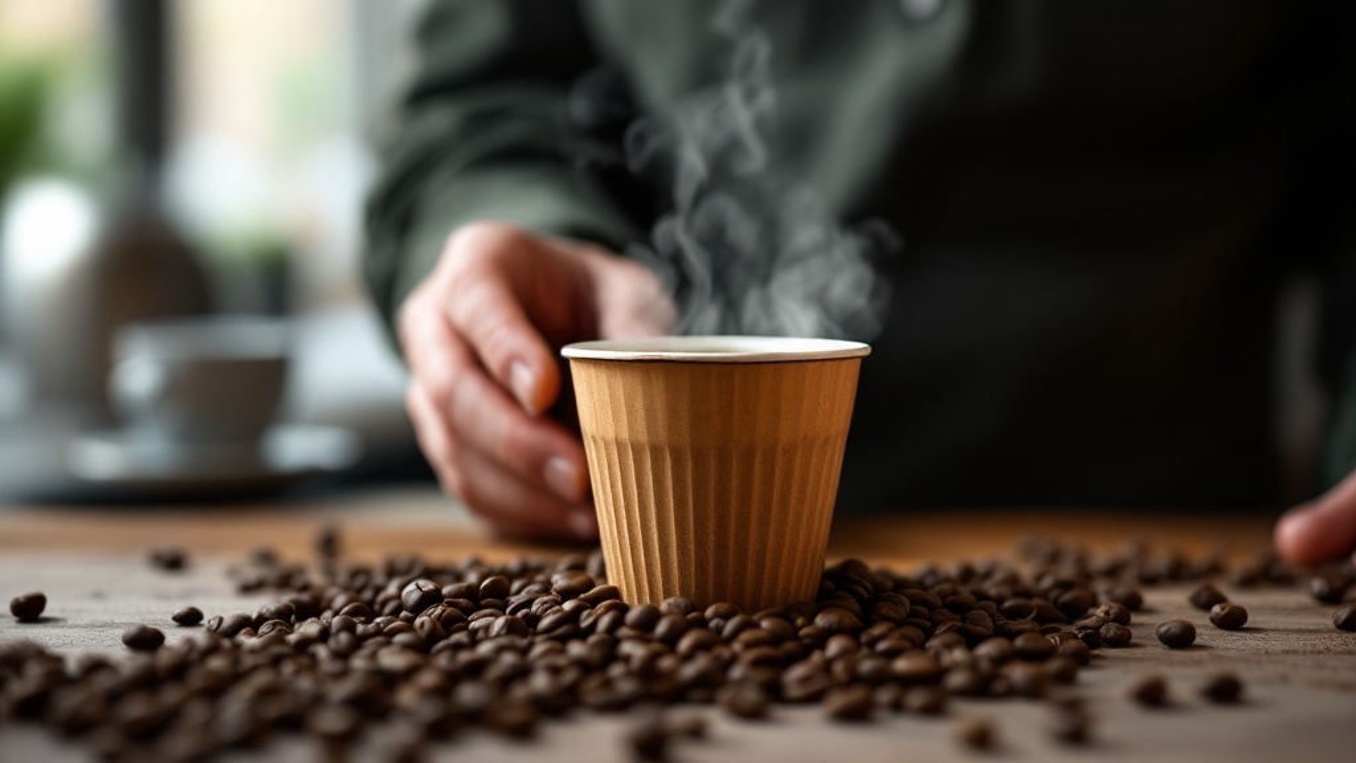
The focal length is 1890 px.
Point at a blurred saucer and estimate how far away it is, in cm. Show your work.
Position in the image: (211, 460)
Opposite edges: (66, 466), (359, 455)
Apparent size = sqrt((359 - 66)^2 + (466 - 455)^2) = 293 px
True size: about 14.6 cm
Depth = focal length * true size / apparent size = 1890 * 14.6 / 293 = 94.2 cm
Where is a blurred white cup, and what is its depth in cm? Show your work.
Position in the image: (200, 376)
Opposite edges: (109, 384), (286, 370)
Apparent size = sqrt((286 - 109)^2 + (384 - 370)^2) = 178 px
True size: about 9.2 cm
Depth = focal length * true size / apparent size = 1890 * 9.2 / 178 = 97.7 cm
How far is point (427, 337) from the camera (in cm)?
79.0
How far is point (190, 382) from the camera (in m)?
0.963
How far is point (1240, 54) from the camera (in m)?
0.914
